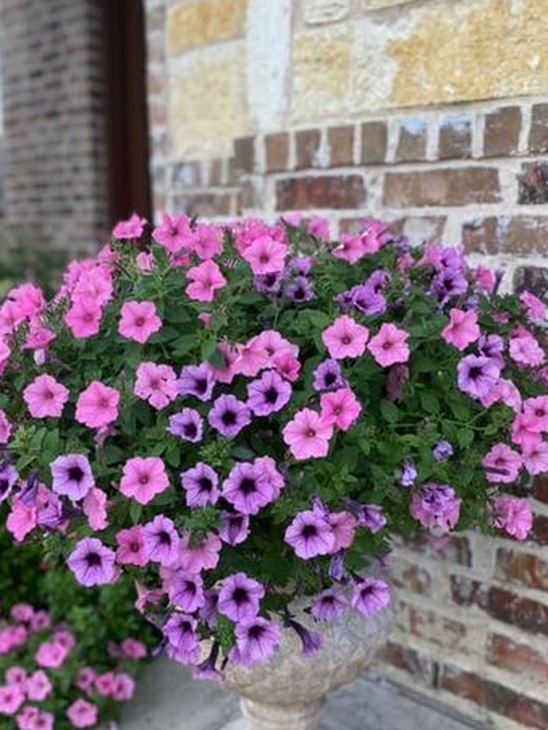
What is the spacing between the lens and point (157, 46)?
8.34ft

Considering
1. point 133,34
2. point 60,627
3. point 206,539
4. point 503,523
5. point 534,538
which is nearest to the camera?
point 206,539

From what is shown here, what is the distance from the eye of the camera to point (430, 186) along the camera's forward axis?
70.5 inches

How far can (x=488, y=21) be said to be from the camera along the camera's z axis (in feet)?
5.45

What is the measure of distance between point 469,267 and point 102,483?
0.89 metres

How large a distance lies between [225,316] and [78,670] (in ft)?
3.49

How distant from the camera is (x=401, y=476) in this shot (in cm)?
123

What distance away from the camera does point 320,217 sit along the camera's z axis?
201 cm

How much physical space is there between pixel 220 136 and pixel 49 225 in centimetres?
296

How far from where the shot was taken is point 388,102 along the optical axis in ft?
6.06

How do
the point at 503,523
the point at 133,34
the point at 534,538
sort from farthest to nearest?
the point at 133,34 → the point at 534,538 → the point at 503,523

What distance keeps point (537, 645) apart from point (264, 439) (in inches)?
34.7

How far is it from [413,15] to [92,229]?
3.20m

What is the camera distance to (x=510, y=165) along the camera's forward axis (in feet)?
5.42

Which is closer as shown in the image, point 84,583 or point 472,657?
point 84,583

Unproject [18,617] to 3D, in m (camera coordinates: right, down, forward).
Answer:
(-0.67, 0.66, 2.10)

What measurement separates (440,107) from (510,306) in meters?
0.53

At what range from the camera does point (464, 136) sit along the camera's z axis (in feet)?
5.63

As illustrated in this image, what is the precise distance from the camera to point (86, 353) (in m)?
1.29

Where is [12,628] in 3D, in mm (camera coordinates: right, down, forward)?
(-665, 669, 2033)

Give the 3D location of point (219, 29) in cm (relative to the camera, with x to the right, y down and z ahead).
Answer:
(-15, -91, 228)

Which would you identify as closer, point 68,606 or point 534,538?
point 534,538

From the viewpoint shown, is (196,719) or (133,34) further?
(133,34)
